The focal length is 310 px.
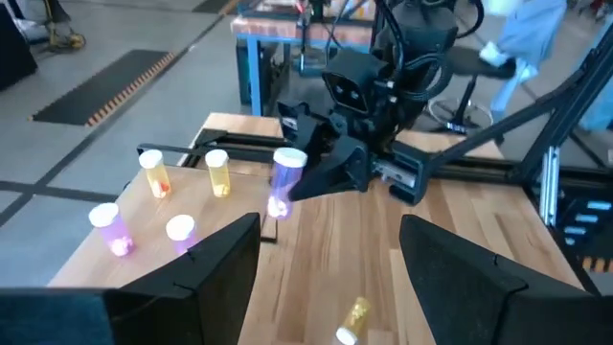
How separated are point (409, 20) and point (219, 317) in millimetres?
289

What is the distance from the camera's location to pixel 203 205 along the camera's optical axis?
397 mm

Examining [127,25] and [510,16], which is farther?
[127,25]

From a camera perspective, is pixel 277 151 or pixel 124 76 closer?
pixel 277 151

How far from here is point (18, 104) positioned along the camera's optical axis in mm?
2363

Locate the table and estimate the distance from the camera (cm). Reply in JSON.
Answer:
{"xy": [321, 240], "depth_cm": 54.7}

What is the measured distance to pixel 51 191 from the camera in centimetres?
172.0

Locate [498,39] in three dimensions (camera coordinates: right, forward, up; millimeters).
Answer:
(1237, 1998, 880)

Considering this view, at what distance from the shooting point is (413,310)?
46.0cm

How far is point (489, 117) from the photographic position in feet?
7.652

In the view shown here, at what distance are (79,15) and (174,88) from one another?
2.572 metres

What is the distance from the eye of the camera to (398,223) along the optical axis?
58.5 centimetres

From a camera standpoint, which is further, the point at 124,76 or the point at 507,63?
the point at 124,76

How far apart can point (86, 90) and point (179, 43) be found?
47.02 inches

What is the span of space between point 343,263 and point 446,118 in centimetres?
214.4

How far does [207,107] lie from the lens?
8.014 feet

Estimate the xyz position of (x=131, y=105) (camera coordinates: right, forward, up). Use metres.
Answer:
(-1.393, 2.429, 0.545)

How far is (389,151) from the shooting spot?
29.8cm
